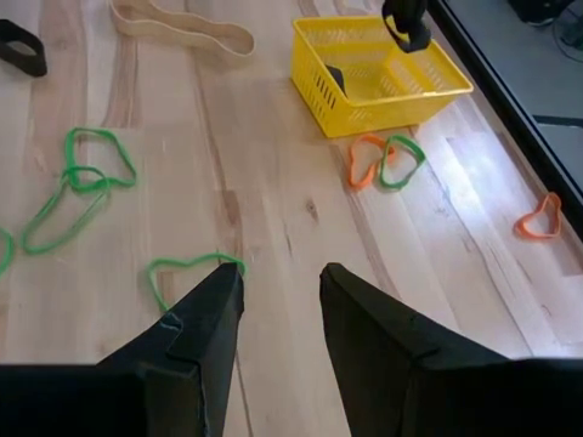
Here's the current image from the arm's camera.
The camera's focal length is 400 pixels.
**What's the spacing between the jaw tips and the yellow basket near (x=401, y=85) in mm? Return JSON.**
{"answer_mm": 394}

